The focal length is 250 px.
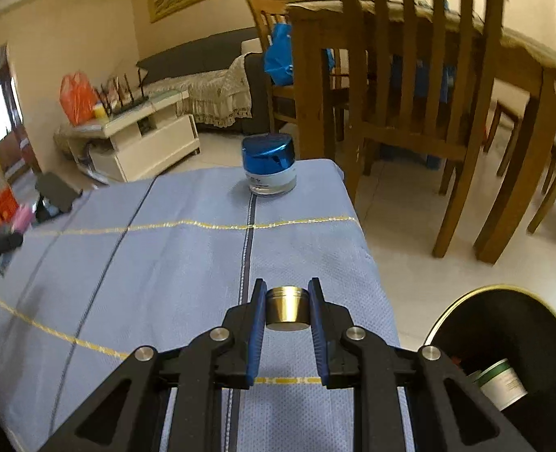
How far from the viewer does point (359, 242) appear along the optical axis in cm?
22.5

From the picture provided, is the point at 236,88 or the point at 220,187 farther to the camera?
the point at 236,88

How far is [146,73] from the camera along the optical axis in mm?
2461

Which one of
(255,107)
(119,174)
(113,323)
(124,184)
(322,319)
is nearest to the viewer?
(322,319)

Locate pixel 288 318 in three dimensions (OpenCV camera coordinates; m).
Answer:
(0.004, 0.040, 0.103)

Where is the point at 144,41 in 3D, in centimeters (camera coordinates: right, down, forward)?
(-188.9, -254.7, 238.9)

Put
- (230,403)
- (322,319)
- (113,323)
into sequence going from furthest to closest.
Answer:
(113,323), (230,403), (322,319)

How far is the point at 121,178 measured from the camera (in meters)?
1.149

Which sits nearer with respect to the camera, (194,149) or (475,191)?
(475,191)

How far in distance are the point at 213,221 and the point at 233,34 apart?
2349 millimetres

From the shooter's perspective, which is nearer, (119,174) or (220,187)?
(220,187)

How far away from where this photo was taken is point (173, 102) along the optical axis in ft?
4.032

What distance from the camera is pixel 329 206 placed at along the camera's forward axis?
0.269m

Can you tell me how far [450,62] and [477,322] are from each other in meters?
0.545

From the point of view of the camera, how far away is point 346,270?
7.97 inches

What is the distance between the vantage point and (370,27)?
431 mm

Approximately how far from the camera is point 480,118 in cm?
41.9

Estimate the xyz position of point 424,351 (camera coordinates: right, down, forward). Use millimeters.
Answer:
(46, 40, 62)

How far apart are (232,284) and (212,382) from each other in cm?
15.0

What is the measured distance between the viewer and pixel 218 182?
32.5cm

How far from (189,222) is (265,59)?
1056mm

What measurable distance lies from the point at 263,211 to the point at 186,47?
9.089 ft

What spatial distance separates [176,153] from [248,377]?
1529 mm
